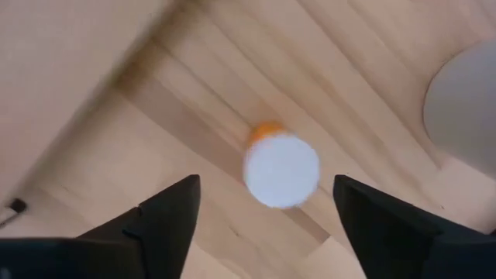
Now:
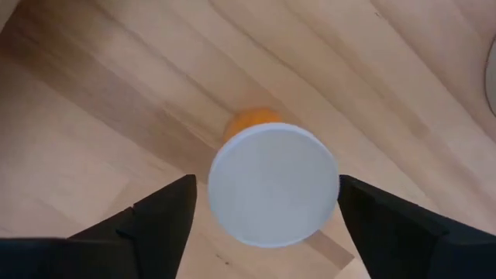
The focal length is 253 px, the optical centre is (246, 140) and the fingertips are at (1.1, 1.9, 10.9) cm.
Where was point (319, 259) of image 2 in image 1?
[304, 234]
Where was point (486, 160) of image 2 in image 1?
[425, 169]
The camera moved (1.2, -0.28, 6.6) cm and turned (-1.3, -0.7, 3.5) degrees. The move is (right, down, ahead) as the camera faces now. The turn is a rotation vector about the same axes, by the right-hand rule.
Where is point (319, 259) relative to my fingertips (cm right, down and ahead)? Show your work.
In image 1: (304, 234)
Lens distortion: small
Without the rotation = (304, 234) rotated by (1.3, 0.7, -3.5) degrees = (312, 224)
Parallax in y = 224 − 259 = -35 px
Pixels from centre = 224 − 140 = 84 px
Depth = (focal length × move down − pixels from centre × move ahead) ÷ parallax = (253 × (-0.28) − 84 × 6.6) ÷ (-35) = (-70.84 − 554.4) ÷ (-35) = -625.24 ÷ (-35) = 17.9 cm
Right of the camera = (x − centre x) × depth ÷ focal length = (319 − 246) × 17.9 ÷ 253 = 5.2 cm
Down from the camera = (y − centre y) × depth ÷ focal length = (259 − 140) × 17.9 ÷ 253 = 8.4 cm
Offset = (right, down, depth) − fingertips = (5.2, 8.4, 17.9) − (1.1, 1.9, 10.9) = (4.1, 6.5, 7.0) cm
Between the fingers? no
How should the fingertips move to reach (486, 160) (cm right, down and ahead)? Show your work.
In image 1: (425, 169)
Lens distortion: small
Without the rotation = (425, 169) rotated by (1.3, 0.7, -3.5) degrees = (431, 152)
Parallax in x = 431 − 486 = -55 px
Pixels from centre = 431 − 246 = 185 px
Depth = (focal length × move right − pixels from centre × move ahead) ÷ parallax = (253 × 1.2 − 185 × 6.6) ÷ (-55) = (303.6 − 1221) ÷ (-55) = -917.4 ÷ (-55) = 16.7 cm
Right of the camera ≈ 16.0 cm
Down from the camera ≈ 1.3 cm
Offset = (right, down, depth) − fingertips = (16.0, 1.3, 16.7) − (1.1, 1.9, 10.9) = (14.9, -0.6, 5.8) cm
Between the fingers? no
